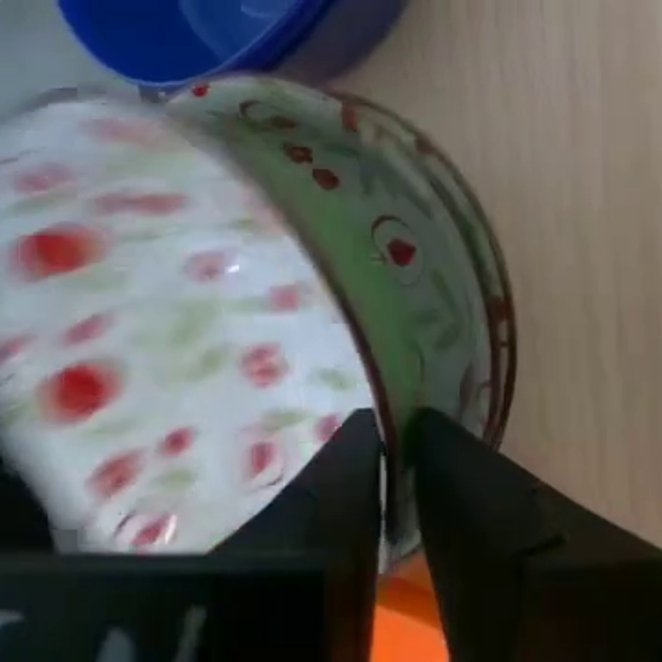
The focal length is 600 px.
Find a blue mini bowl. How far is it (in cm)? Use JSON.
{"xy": [171, 43], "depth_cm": 19.4}
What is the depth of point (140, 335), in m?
0.151
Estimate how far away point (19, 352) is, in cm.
14.7
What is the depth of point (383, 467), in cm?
9.6
